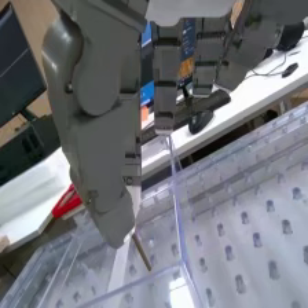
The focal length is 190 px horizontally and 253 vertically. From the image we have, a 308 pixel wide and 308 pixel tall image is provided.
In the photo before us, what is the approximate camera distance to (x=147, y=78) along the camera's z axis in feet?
3.08

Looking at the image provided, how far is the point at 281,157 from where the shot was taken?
8.67 inches

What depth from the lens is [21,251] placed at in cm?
73.3

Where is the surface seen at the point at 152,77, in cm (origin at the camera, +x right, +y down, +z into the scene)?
(-2.0, -28.3, 93.6)

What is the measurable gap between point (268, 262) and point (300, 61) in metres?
0.69

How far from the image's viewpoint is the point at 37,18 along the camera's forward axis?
88.84 inches

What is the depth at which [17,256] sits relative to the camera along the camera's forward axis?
740mm

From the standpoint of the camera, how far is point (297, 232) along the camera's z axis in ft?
0.47

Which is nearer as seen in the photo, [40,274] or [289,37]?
[40,274]

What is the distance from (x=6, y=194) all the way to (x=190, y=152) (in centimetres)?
98.1

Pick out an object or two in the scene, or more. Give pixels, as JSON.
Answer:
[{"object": "clear container", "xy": [180, 230]}]

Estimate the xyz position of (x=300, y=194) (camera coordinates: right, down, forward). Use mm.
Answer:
(130, 28, 168)

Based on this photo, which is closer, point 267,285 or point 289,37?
point 267,285

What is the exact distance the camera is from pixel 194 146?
0.59 metres

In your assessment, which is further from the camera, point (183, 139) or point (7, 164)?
point (7, 164)

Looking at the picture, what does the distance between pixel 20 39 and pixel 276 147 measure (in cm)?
113.1

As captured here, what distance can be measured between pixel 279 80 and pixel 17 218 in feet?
4.14

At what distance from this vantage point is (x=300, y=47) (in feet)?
2.40
